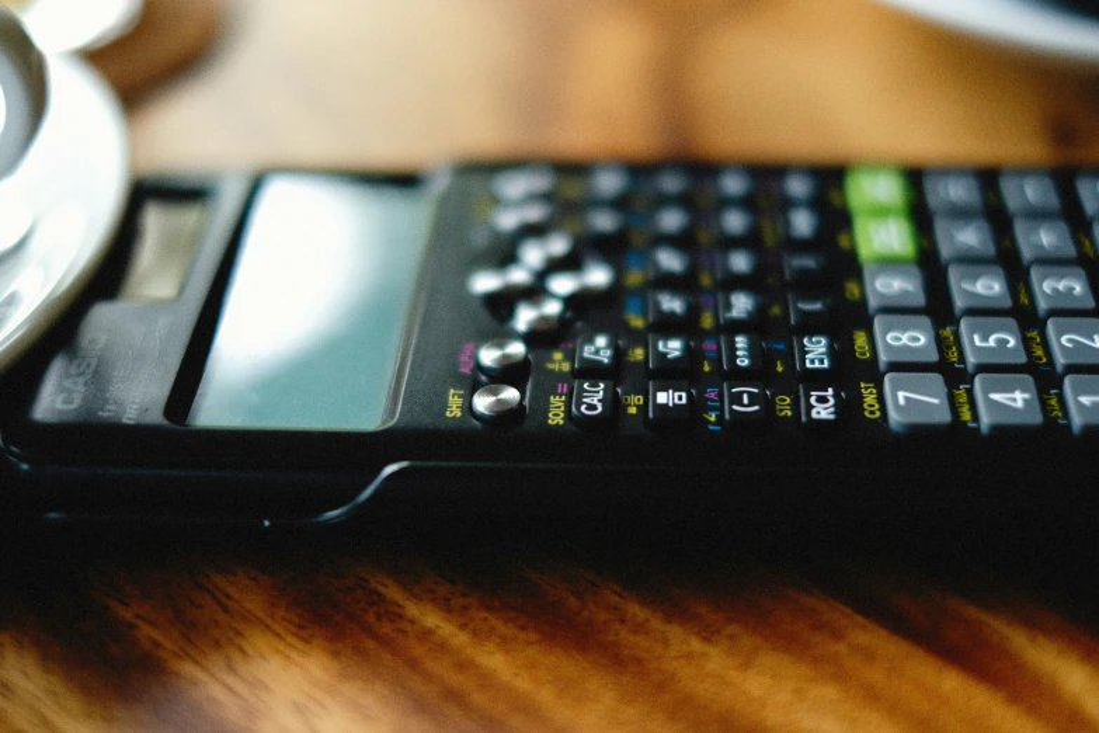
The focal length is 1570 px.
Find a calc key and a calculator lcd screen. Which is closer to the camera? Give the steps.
Calc key: at (917, 402), depth ≈ 17.9 cm
Calculator lcd screen: at (315, 306), depth ≈ 19.9 cm
Comparison: 17.9 < 19.9
Closer: calc key
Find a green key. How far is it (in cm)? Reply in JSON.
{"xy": [886, 239], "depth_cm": 20.3}
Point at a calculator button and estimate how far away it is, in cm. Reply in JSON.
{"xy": [501, 282], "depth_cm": 20.0}
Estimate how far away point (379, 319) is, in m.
0.199
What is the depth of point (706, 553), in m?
0.181
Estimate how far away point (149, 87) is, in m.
0.250
